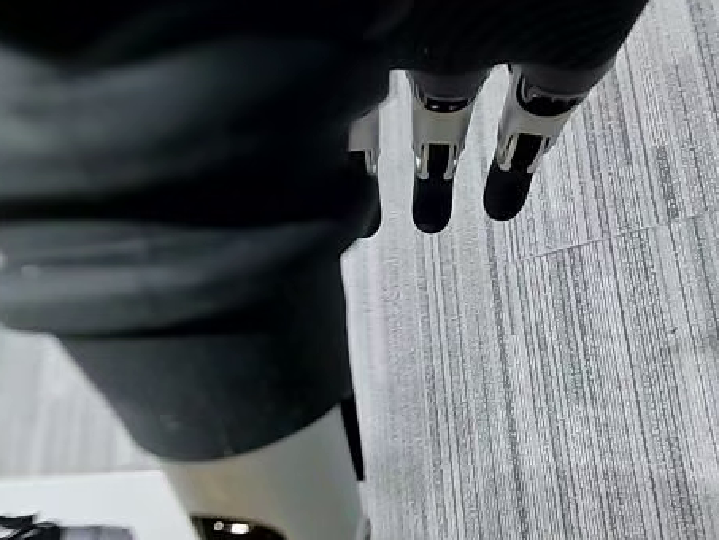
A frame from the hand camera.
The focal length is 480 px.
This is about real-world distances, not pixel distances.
distance pixel (57, 143) and pixel (345, 488)
Round it. Reply in plain English.
Answer: Straight line: 2 inches.
Tell which is farther away: pixel (422, 108) or pixel (478, 439). Reply in plain English.
Answer: I think pixel (478, 439).
Along the viewing direction, how far away is pixel (461, 310)? Round it. Reply in plain English.
Answer: 23 inches from the camera.
Camera-to-pixel (475, 482) range? Round it. Reply in plain English.
Answer: That's 20 inches.
So how far away from us is pixel (653, 445) in this picture? Round it. Reply in plain English.
Answer: Roughly 16 inches from the viewpoint.
Compute the depth of pixel (57, 143) in camera coordinates. Round it. Reply in plain English.
Answer: It's roughly 2 inches from the lens.
